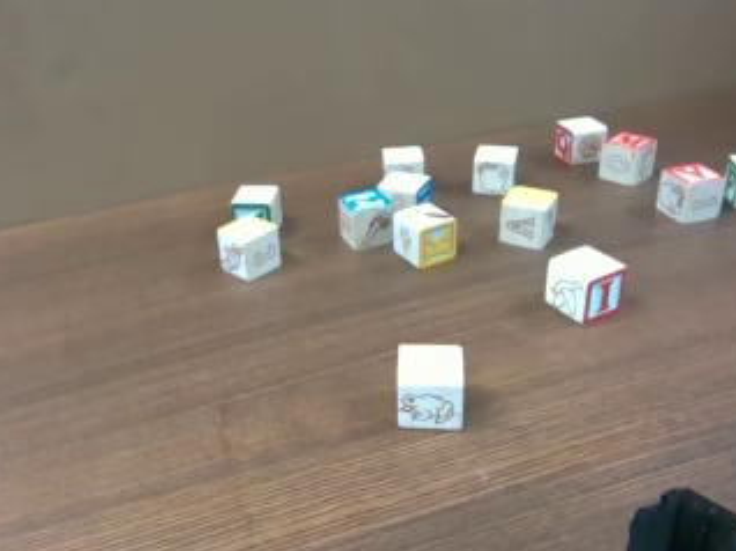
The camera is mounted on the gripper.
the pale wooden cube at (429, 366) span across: 0.03 m
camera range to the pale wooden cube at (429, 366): 0.36 m
